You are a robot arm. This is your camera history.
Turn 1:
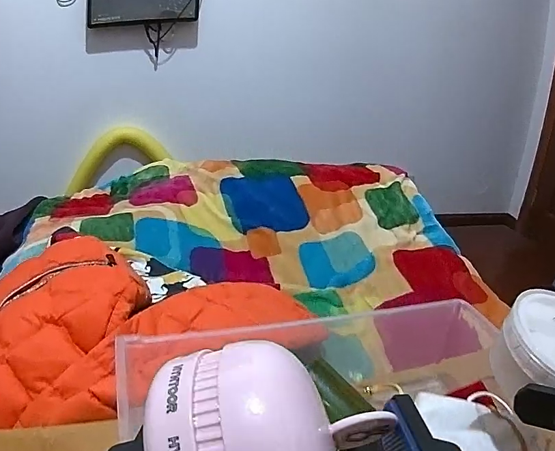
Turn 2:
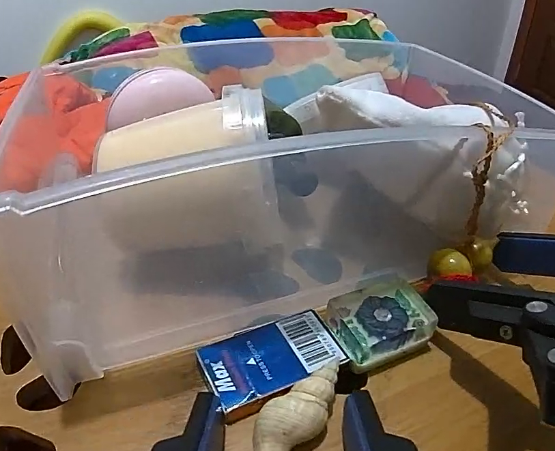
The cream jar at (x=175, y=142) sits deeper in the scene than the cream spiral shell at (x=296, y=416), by 36 millimetres.
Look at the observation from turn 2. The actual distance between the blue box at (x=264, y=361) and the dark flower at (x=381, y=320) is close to 44 millimetres.
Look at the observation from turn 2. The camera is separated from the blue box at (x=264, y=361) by 131 millimetres.
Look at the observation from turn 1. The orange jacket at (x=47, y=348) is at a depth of 315 millimetres.
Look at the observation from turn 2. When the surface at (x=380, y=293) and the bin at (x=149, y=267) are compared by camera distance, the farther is the surface at (x=380, y=293).
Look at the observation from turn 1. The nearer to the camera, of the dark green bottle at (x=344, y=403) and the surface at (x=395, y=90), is the dark green bottle at (x=344, y=403).
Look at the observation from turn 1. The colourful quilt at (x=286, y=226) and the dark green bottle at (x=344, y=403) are 571 millimetres apart.
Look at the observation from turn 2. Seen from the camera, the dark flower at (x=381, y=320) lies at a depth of 142 millimetres.
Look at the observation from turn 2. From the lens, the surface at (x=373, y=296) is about 151 millimetres away.
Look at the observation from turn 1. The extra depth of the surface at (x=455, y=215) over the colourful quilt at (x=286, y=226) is 1454 millimetres.
